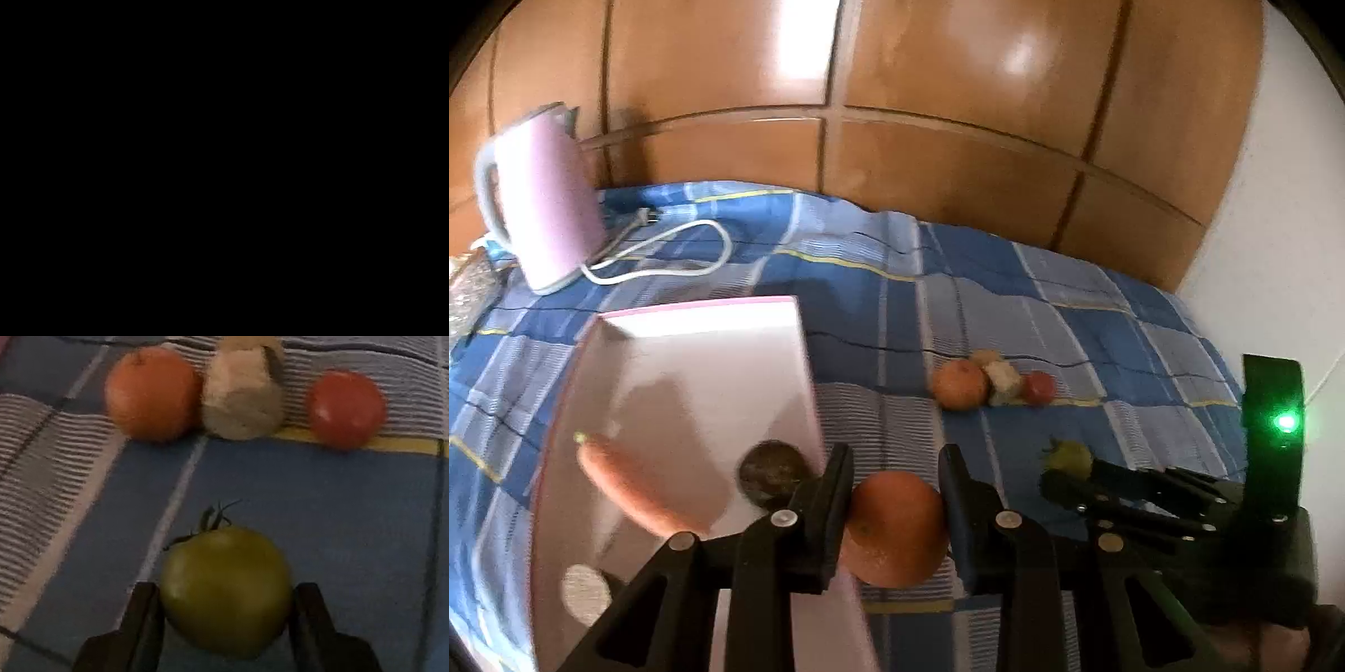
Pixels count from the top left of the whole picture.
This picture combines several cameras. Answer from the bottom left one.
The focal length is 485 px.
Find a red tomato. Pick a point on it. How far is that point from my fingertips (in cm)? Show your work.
Where the fingertips would meet: at (229, 600), depth ≈ 12.9 cm
Red tomato: at (346, 408), depth ≈ 16.7 cm
Ahead = object depth - fingertip depth = 16.7 - 12.9 = 3.8 cm
Right of the fingertips ≈ 4.2 cm
Down from the fingertips ≈ -5.7 cm
Total distance = sqrt(ahead^2 + right^2 + down^2) = sqrt(3.8^2 + 4.2^2 + (-5.7)^2) = 8.0 cm
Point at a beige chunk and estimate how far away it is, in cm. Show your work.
Position in the image: (242, 395)
Edges: (203, 383), (283, 383)
Size in pixels = 283 - 203 = 80 px
Physical size ≈ 2.9 cm
Distance = focal length * physical size / size in pixels = 485 * 2.9 / 80 = 17.6 cm
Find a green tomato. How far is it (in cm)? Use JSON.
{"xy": [226, 588], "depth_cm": 10.7}
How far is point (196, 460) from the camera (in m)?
0.188
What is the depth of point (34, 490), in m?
0.191
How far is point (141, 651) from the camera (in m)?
0.092
